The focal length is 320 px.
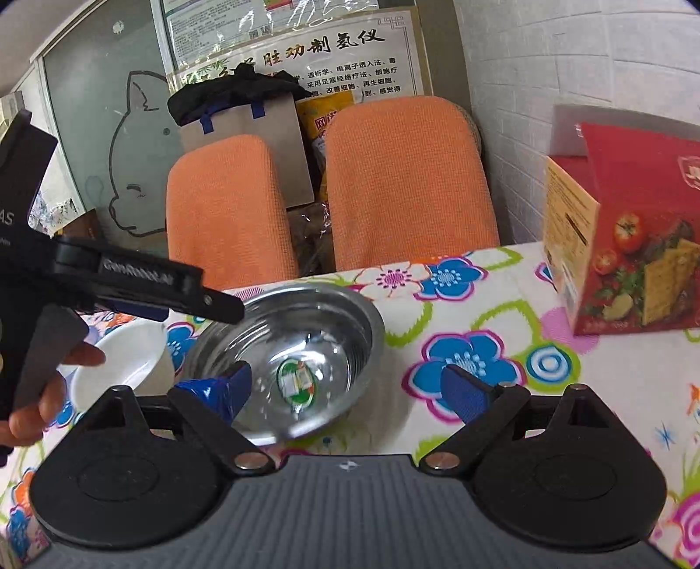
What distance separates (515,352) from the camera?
215mm

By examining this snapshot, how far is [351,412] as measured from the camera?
8.17 inches

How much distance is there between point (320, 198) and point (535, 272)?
0.855 meters

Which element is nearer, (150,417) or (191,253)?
(150,417)

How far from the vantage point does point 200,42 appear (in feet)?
2.861

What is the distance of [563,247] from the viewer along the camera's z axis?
0.227 metres

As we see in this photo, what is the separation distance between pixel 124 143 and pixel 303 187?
95.4cm

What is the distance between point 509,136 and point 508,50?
24.7 cm

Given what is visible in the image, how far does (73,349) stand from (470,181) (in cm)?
75.4

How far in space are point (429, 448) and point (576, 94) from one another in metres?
0.596

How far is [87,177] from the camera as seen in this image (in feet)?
3.949

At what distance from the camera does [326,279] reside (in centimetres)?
35.0

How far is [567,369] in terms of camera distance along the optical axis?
18.8 cm

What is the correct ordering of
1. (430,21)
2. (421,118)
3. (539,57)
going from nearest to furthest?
(539,57) → (421,118) → (430,21)

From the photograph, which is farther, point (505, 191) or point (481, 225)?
point (505, 191)

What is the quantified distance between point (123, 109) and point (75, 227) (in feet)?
2.034

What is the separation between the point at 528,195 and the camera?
0.728 meters

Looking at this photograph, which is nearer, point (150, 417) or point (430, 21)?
point (150, 417)

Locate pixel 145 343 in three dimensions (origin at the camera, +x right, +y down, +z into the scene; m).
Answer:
(-0.197, 0.055, 0.265)

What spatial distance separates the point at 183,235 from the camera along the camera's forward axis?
2.542 ft

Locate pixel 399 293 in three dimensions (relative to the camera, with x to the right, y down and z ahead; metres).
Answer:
(0.046, 0.007, 0.303)

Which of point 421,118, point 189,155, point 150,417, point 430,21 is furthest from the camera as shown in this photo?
point 430,21

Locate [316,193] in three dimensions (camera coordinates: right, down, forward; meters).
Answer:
(-0.112, -0.304, 1.040)
